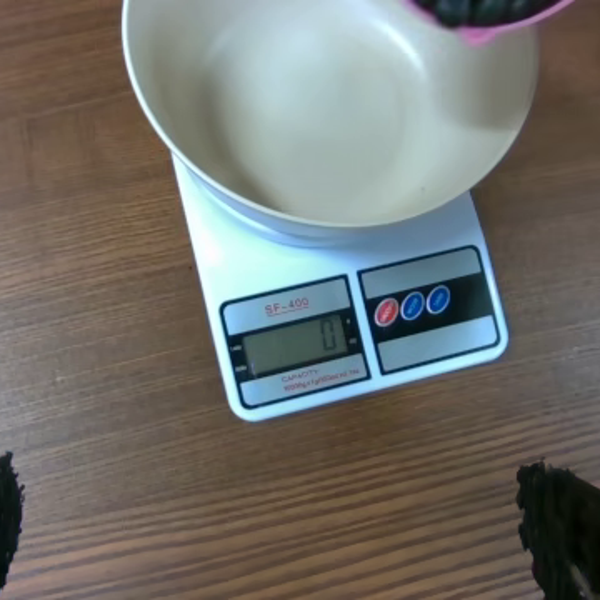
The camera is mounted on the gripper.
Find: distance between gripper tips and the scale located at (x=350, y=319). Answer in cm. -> About 18.9 centimetres straight-line.
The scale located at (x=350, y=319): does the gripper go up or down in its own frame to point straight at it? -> Move the gripper down.
